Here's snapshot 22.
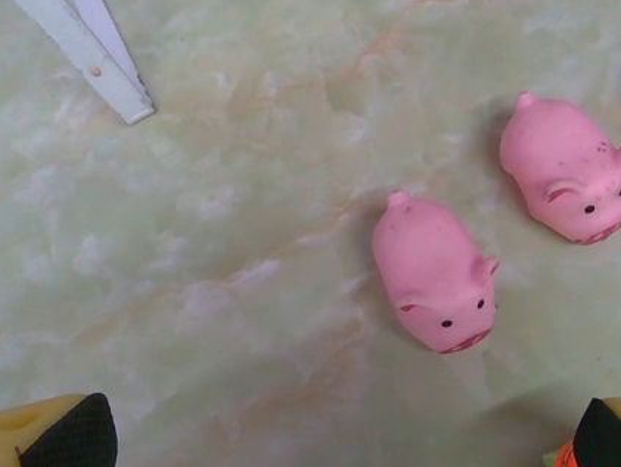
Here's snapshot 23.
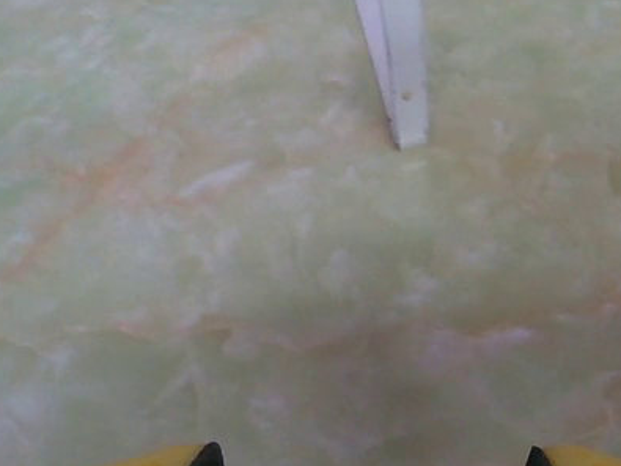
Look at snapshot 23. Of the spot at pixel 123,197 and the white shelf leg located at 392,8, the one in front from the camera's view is the white shelf leg located at 392,8.
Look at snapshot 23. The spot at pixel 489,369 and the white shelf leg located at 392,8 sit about 115 mm from each other.
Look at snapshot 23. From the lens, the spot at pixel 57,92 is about 278 mm away.
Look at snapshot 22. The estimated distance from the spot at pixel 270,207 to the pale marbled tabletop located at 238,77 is 59 mm.
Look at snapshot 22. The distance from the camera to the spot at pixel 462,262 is 165 mm.
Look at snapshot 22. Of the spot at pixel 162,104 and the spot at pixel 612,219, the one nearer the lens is the spot at pixel 612,219.
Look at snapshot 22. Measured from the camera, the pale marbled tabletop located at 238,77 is 229 mm away.
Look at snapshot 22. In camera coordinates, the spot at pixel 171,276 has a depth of 206 mm.
